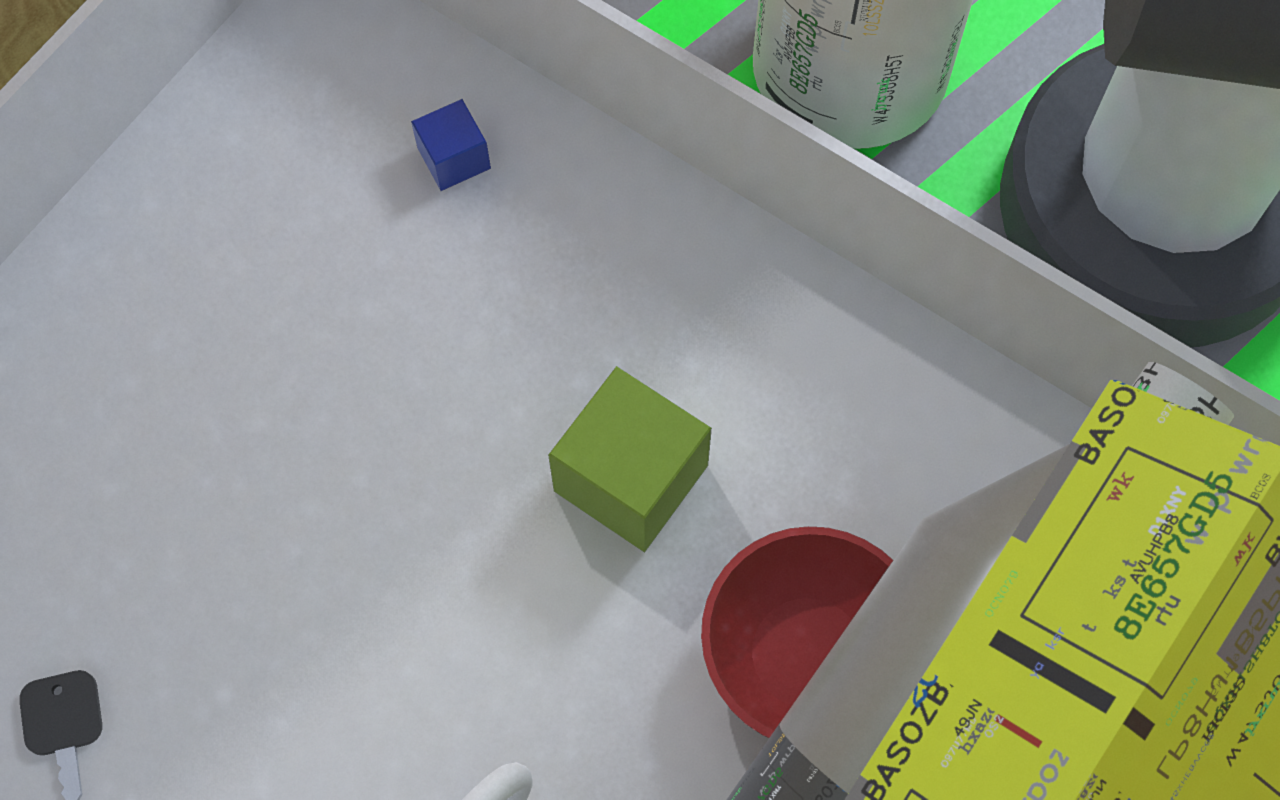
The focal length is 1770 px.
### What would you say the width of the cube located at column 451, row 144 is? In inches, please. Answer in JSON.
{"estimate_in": 1.0}

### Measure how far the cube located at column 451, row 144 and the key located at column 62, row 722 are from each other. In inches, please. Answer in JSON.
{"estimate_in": 10.4}

